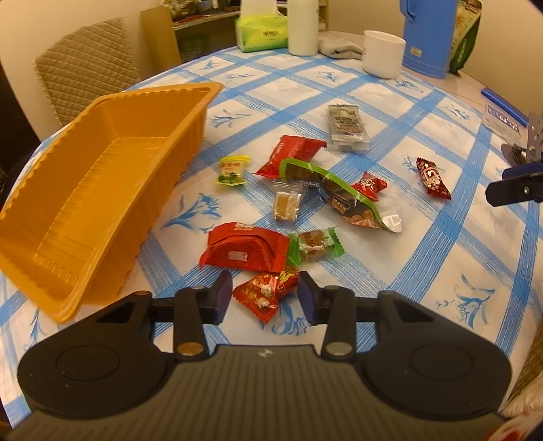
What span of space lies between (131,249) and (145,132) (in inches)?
7.66

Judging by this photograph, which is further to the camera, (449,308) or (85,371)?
(449,308)

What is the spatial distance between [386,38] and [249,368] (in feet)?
1.832

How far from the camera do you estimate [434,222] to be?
8.00 inches

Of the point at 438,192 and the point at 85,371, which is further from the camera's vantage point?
the point at 438,192

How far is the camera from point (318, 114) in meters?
0.315

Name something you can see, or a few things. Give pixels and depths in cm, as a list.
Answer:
- small red candy (268, 293): 16.1 cm
- orange tray (101, 190): 25.8 cm

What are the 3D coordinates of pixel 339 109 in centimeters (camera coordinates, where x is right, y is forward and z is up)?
(9.1, 28.6, 13.0)

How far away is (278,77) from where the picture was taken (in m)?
0.400

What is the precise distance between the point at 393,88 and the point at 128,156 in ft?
1.453

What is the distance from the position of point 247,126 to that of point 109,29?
97.9 cm

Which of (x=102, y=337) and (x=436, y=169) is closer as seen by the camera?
(x=102, y=337)

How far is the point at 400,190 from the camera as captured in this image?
0.228 meters

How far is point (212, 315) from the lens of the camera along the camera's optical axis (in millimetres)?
90

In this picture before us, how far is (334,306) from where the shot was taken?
0.273 ft

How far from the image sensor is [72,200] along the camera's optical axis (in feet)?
0.828

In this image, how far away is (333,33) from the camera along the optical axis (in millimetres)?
647

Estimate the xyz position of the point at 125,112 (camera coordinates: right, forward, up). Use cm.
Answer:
(-19.4, 29.3, 14.2)
